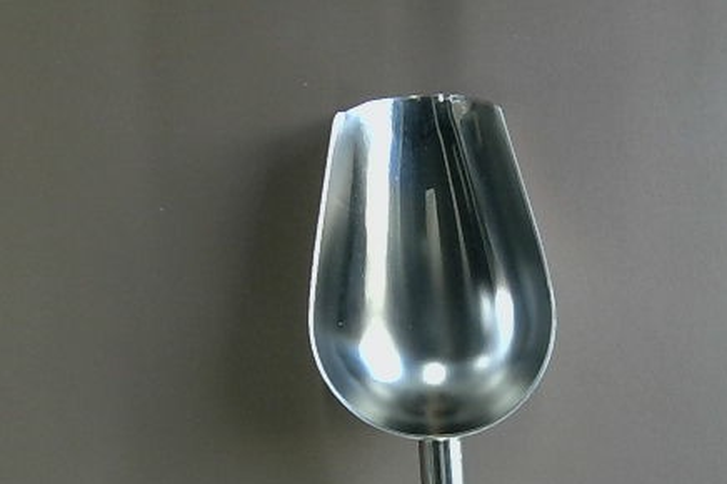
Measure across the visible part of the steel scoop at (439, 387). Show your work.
Real size ≈ 7.7 cm
Endpoints: (326, 379), (527, 394)
Size in pixels = sqrt((527 - 326)^2 + (394 - 379)^2) = 202 px
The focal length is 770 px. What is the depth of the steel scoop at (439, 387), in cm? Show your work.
Distance = focal length * real size / size in pixels = 770 * 7.7 / 202 = 29.4 cm
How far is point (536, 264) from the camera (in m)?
0.303
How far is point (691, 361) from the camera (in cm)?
34.1
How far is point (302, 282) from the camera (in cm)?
34.2
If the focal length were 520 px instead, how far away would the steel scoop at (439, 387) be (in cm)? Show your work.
Distance = focal length * real size / size in pixels = 520 * 7.7 / 202 = 19.8 cm
